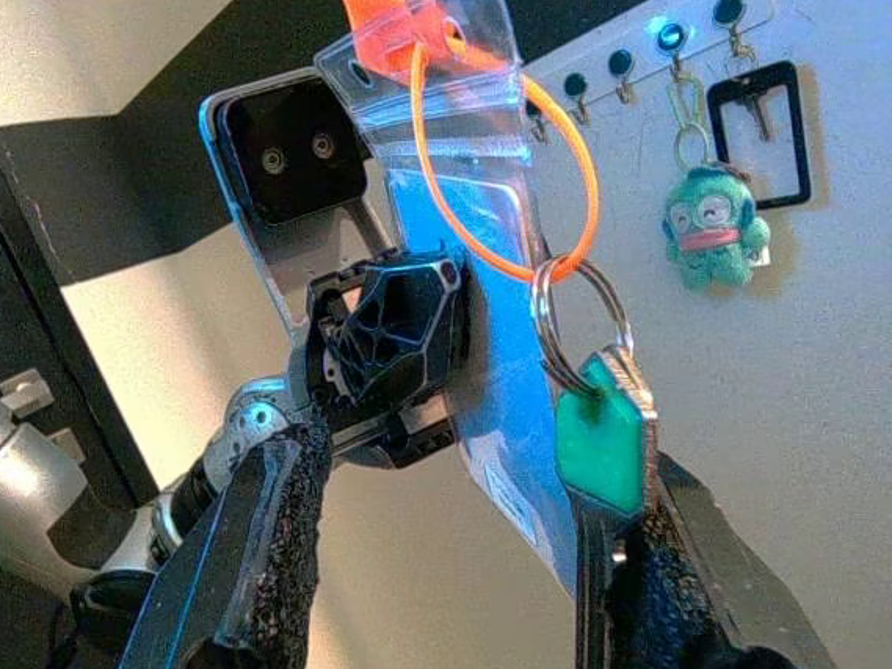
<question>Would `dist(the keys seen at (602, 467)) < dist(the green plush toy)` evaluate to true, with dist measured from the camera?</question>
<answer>yes</answer>
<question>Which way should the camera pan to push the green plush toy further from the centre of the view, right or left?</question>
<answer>left</answer>
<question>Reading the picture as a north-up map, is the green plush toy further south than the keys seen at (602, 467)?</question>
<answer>no</answer>
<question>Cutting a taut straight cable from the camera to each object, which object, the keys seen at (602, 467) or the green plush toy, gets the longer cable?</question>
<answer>the green plush toy</answer>
